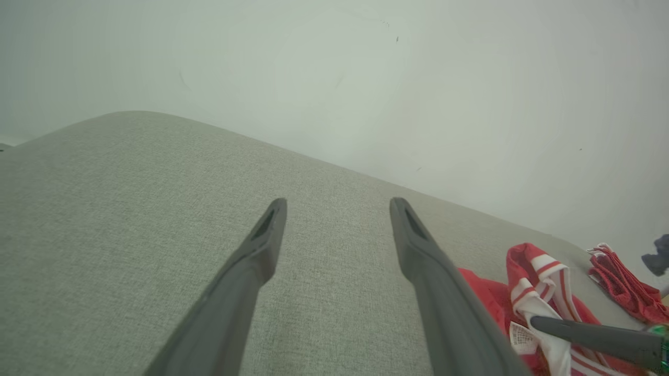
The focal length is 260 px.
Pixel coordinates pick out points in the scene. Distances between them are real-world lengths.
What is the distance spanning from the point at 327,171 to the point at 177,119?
0.875 ft

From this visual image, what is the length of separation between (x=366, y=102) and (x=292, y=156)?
0.24m

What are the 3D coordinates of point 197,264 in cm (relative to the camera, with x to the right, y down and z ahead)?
(-11.1, 5.3, 20.1)

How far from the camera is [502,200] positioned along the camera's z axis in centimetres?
70.5

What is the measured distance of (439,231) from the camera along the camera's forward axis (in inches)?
14.59

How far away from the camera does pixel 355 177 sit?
43.9 centimetres

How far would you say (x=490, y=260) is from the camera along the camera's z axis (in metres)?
0.35

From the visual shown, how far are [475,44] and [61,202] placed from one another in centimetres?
68.6

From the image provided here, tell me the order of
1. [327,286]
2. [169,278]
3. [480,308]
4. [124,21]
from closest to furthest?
[480,308], [169,278], [327,286], [124,21]

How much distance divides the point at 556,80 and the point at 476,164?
244mm

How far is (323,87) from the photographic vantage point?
545mm

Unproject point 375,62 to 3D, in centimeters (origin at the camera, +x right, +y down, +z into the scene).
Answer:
(8.1, -28.3, 52.4)

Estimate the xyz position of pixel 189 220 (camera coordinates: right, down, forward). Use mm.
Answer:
(-136, 21, 233)

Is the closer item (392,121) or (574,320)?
(574,320)

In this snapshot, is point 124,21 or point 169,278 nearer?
point 169,278

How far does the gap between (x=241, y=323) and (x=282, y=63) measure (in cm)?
55.4

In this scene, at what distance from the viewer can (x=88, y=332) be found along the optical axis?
0.471 feet

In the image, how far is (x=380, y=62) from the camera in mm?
524

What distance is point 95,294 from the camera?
16.0 centimetres

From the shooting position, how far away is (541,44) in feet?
1.68

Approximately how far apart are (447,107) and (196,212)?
55.5 centimetres

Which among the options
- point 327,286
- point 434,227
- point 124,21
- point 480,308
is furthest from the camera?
point 124,21

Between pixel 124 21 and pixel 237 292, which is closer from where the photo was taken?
pixel 237 292
